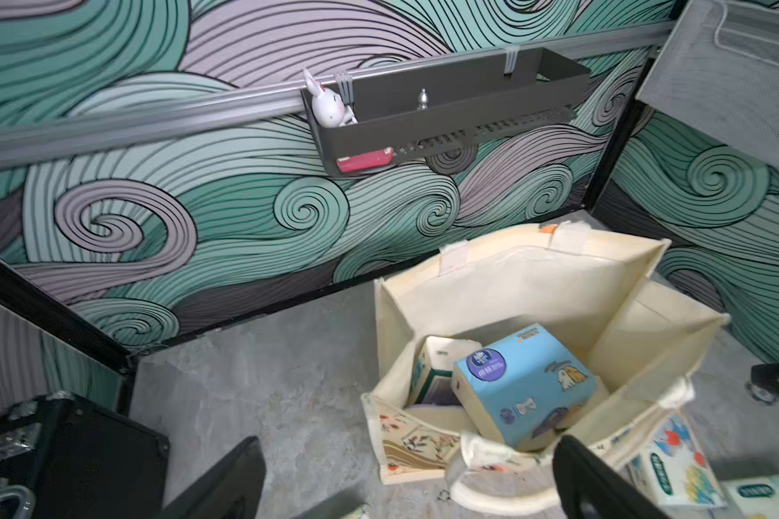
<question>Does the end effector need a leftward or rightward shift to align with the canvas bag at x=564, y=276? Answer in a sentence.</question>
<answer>To line up with the canvas bag at x=564, y=276, the gripper must shift right.</answer>
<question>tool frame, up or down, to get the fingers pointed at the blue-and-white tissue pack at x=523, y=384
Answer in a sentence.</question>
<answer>For pointing at the blue-and-white tissue pack at x=523, y=384, the required vertical shift in the tool frame is down.</answer>
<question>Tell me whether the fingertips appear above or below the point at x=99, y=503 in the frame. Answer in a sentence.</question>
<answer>In the frame, the fingertips are above the point at x=99, y=503.</answer>
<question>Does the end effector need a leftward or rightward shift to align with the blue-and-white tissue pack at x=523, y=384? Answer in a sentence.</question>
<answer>To line up with the blue-and-white tissue pack at x=523, y=384, the gripper must shift right.</answer>
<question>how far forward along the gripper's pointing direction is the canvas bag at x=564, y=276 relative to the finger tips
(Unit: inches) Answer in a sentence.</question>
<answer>Only counting the approach direction, the canvas bag at x=564, y=276 is forward of the fingertip plane by 11.2 in.</answer>
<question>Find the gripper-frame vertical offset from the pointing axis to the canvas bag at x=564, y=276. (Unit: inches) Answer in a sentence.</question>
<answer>In the gripper frame, the vertical correction needed to align with the canvas bag at x=564, y=276 is 3.6 in down.</answer>
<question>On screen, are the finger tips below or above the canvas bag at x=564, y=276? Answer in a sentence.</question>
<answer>In the photo, the finger tips are below the canvas bag at x=564, y=276.</answer>
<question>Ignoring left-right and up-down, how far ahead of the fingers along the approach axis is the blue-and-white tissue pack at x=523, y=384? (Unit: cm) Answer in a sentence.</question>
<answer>The forward distance from the fingertips along the gripper's axis to the blue-and-white tissue pack at x=523, y=384 is 19.2 cm.</answer>
